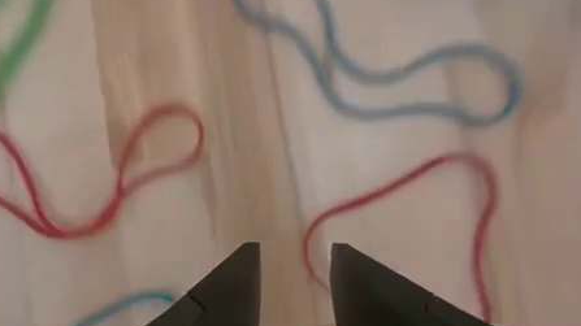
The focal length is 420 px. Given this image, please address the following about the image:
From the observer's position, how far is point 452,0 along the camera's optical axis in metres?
0.21

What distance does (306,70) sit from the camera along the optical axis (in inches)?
7.70

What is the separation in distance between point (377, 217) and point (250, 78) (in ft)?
0.28

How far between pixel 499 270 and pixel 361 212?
6.6 cm

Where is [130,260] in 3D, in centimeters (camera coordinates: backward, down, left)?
(-17.7, 4.3, 7.0)

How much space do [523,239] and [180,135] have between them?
0.16 m

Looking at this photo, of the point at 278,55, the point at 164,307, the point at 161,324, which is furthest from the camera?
the point at 278,55

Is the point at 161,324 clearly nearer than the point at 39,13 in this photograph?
Yes

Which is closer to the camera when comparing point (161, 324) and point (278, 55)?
point (161, 324)

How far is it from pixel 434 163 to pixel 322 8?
3.44 inches

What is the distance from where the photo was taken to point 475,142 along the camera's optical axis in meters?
0.20

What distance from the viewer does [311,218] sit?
0.19 meters

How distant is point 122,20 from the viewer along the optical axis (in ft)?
0.63

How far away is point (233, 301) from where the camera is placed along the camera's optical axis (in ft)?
0.23

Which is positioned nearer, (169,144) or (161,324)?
(161,324)

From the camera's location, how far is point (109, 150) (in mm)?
183

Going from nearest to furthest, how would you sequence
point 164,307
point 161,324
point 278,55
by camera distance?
point 161,324, point 164,307, point 278,55

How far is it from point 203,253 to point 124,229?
0.04m

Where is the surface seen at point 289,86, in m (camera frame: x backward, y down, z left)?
(-0.194, -0.035, 0.001)

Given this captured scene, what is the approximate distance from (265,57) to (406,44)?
0.213ft

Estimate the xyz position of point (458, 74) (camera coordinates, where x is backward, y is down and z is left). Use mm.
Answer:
(-202, -40, -76)

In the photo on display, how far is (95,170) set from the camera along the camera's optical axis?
18.1cm

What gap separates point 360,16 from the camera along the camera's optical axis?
20.2 cm
